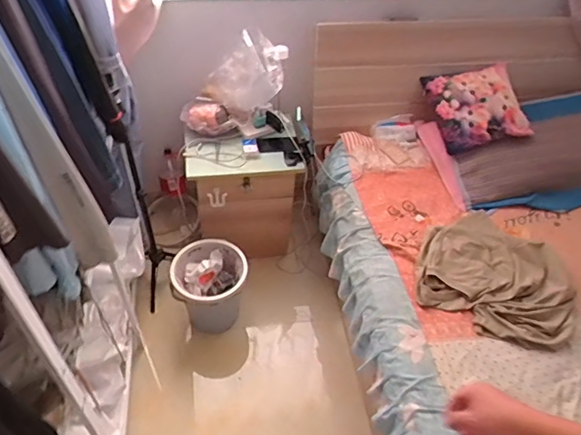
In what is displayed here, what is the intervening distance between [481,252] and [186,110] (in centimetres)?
108.7

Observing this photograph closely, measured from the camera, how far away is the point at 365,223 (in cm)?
153.0

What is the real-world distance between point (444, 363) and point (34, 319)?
0.932 m

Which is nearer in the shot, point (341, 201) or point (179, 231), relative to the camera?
point (341, 201)

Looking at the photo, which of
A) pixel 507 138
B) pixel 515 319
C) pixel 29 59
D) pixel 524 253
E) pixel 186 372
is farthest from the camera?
pixel 186 372

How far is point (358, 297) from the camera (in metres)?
1.459

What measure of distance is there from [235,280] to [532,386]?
37.10 inches

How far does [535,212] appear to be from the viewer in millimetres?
1557

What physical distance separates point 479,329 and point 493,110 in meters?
0.706

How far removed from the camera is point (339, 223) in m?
1.596

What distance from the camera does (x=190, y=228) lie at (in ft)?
6.735

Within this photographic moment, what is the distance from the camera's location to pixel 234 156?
1697mm

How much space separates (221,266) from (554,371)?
1.063 metres

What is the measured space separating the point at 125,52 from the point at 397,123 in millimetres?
951

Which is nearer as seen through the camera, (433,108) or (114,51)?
(114,51)

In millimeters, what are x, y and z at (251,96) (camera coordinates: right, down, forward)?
(-132, -404, 1632)

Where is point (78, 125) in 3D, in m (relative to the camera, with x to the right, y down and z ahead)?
(-0.451, -0.195, 1.039)

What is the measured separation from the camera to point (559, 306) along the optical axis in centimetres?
130.2

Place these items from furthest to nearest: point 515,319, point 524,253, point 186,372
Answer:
point 186,372, point 524,253, point 515,319

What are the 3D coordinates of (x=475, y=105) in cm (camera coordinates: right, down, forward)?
(58.5, -35.4, 154.6)

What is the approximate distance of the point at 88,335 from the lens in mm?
1437

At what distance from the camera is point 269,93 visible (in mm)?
1556
